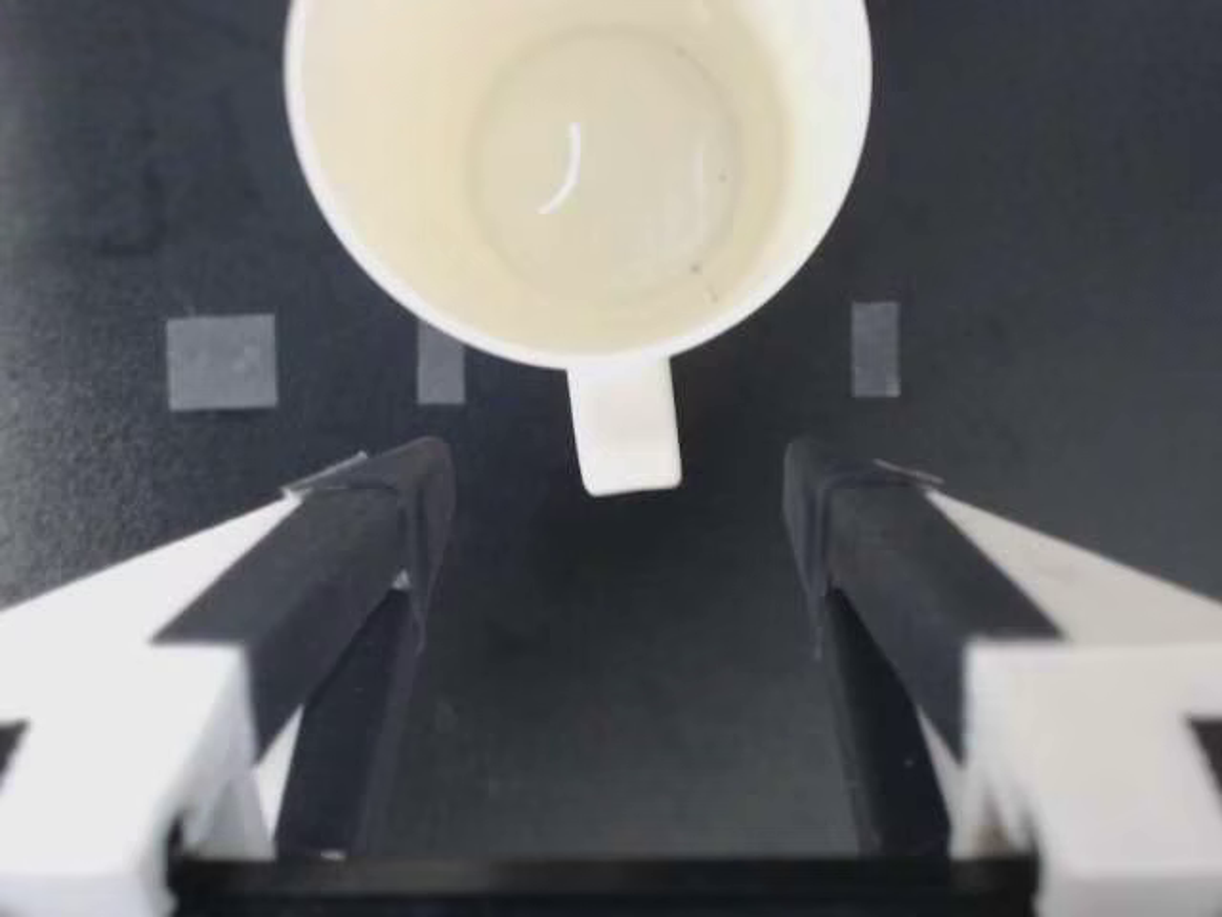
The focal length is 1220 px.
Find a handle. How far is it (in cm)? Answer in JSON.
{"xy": [627, 430], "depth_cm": 17.5}
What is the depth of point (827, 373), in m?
0.252
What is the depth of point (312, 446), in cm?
25.6
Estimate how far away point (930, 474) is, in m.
0.253
